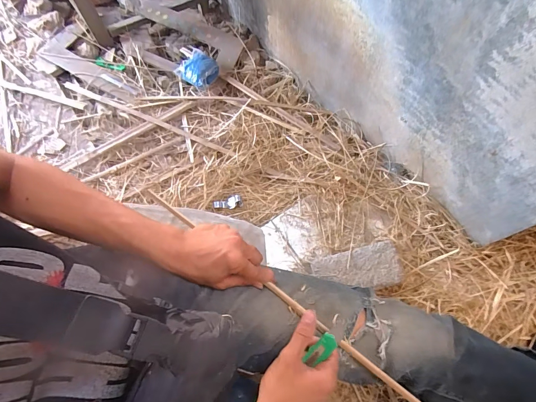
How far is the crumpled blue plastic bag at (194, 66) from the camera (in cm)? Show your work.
Edge pixels: (183, 60), (212, 83)
Real span ≈ 12.3 cm
Span in pixels = √((212 - 183)² + (83 - 60)²) = 37 px
Focal length ≈ 320 px
Distance from the camera = focal length · real span / span in pixels = 320 · 12.3 / 37 = 106.4 cm
